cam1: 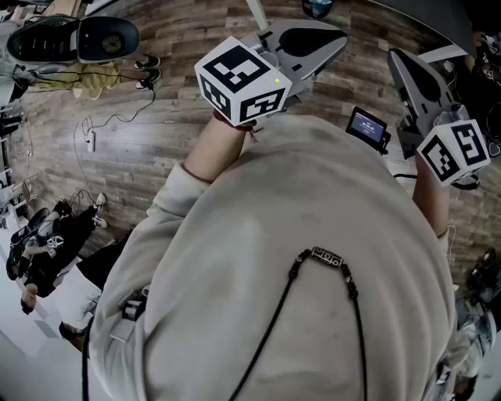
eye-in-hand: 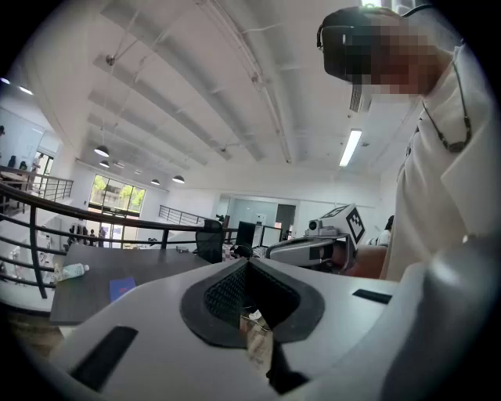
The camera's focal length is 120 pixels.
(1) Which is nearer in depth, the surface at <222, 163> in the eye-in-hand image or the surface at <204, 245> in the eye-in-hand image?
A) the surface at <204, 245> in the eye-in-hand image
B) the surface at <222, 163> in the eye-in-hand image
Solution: A
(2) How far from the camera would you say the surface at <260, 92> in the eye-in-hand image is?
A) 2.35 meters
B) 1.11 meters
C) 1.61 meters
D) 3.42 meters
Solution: C
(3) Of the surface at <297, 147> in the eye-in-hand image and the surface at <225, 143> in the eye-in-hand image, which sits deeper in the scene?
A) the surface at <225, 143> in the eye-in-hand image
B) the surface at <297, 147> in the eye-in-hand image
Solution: A
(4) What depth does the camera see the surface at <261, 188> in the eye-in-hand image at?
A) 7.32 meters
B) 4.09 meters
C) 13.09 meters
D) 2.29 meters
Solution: B
